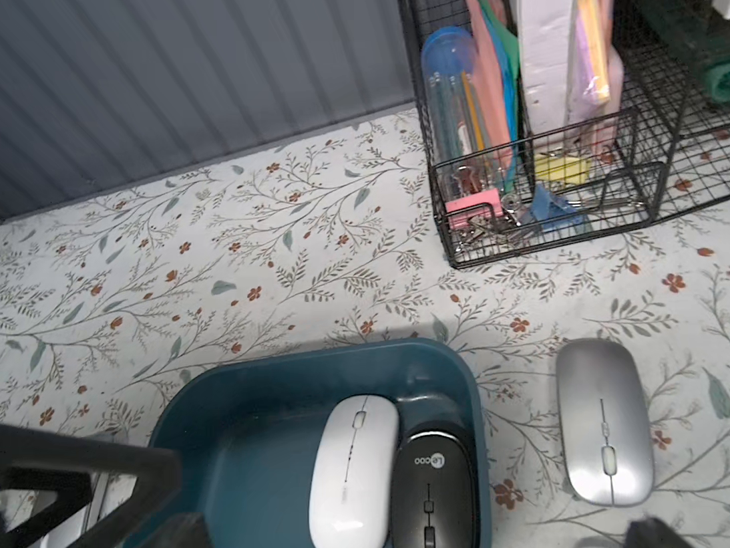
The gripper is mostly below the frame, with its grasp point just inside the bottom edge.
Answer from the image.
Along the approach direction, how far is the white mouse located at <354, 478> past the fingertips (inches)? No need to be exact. 6in
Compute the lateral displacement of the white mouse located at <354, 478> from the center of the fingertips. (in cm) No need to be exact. 5cm to the left
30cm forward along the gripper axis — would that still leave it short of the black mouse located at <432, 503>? Nope
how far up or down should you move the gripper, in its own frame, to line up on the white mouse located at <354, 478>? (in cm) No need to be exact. 16cm down
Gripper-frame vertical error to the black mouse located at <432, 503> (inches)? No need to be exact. 6in down
